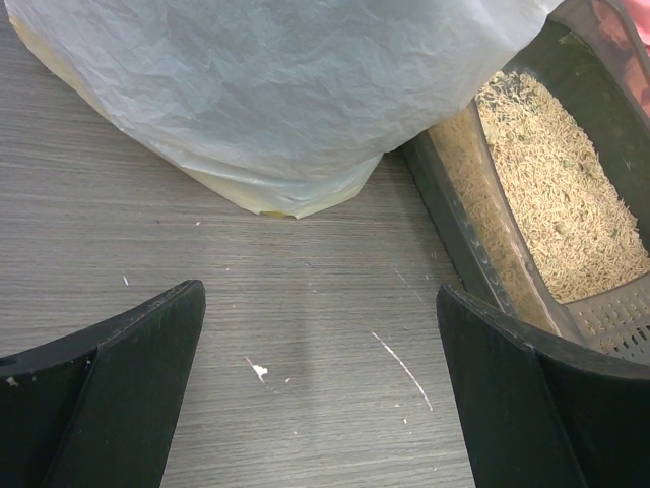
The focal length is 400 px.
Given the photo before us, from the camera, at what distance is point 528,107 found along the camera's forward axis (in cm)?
44.4

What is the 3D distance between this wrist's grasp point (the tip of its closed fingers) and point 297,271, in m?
0.177

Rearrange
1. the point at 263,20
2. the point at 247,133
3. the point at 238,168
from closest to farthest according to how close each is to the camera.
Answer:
the point at 263,20 < the point at 247,133 < the point at 238,168

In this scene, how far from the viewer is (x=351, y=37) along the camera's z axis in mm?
156

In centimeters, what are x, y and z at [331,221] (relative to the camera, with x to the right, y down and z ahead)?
(0.6, -2.2, 34.6)

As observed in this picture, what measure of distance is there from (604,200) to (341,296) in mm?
315

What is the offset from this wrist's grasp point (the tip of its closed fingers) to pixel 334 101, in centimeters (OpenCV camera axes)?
(0.7, -8.4, 3.4)

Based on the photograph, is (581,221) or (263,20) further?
(581,221)

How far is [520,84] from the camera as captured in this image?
0.453m

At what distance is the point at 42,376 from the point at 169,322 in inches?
2.03

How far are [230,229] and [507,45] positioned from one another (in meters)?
0.230

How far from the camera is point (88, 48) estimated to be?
18.4 cm

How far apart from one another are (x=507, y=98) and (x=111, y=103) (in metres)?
0.407

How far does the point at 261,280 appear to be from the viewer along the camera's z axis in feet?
1.036

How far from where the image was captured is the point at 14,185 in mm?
292

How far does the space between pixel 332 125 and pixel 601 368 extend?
159 mm

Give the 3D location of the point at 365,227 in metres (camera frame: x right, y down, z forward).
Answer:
(0.036, -0.017, 0.352)

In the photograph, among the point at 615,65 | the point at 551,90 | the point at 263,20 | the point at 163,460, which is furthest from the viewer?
the point at 551,90

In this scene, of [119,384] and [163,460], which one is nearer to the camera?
[119,384]

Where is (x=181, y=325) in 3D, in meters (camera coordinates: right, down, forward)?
(-0.045, 0.025, 0.124)

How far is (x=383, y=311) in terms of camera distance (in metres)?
0.332

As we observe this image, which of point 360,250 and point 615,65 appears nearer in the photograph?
point 360,250

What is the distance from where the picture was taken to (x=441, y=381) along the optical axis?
0.326 metres

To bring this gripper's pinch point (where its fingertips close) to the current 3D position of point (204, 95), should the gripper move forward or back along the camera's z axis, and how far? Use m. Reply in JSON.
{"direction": "forward", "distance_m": 0.035}

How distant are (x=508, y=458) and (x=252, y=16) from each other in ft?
0.547

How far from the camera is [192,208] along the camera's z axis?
0.320 meters

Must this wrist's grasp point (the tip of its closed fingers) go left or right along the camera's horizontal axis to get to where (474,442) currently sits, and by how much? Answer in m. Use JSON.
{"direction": "right", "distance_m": 0.045}
